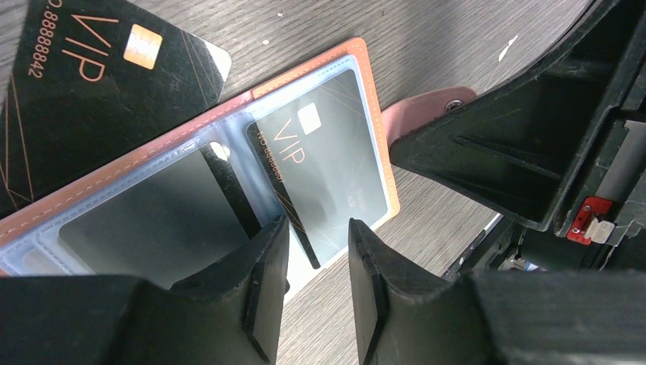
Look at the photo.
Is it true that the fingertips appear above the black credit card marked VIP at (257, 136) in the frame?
No
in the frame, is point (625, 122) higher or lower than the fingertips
Higher
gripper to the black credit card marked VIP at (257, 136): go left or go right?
Left
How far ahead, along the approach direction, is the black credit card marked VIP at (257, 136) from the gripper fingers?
Roughly 15 millimeters
